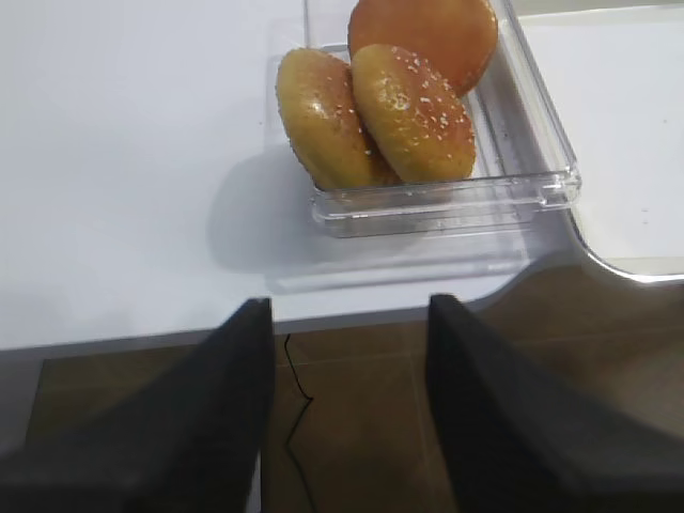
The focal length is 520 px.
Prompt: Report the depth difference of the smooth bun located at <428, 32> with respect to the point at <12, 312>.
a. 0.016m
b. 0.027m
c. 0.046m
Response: c

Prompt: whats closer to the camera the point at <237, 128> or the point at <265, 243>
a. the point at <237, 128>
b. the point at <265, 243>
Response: b

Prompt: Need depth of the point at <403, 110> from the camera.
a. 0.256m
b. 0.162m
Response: a

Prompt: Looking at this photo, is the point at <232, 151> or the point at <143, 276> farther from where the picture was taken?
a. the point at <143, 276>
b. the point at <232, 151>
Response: b

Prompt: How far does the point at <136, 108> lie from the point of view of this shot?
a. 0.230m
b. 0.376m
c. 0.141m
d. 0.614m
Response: b

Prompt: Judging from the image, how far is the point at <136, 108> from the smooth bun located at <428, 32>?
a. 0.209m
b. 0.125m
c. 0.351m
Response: a

